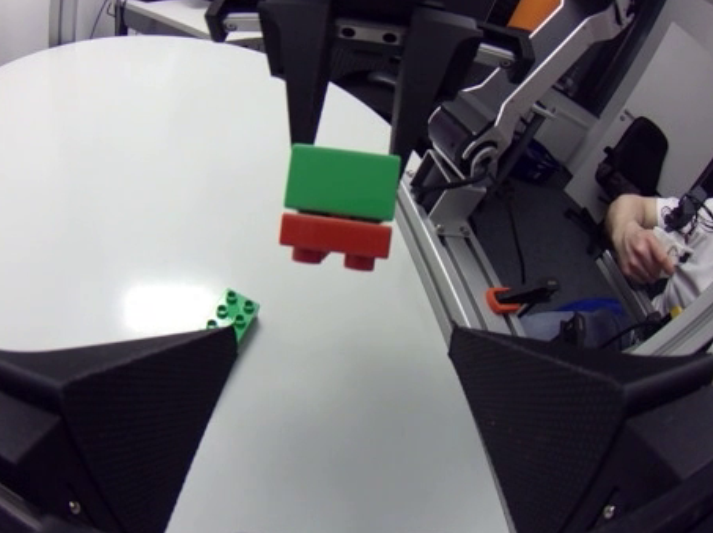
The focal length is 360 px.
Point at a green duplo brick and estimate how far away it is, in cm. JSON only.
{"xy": [342, 181], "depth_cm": 9.9}
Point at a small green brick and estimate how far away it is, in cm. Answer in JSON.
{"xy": [236, 310], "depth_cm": 27.2}
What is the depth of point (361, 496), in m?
0.216
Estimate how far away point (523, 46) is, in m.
0.138
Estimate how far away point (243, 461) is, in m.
0.210
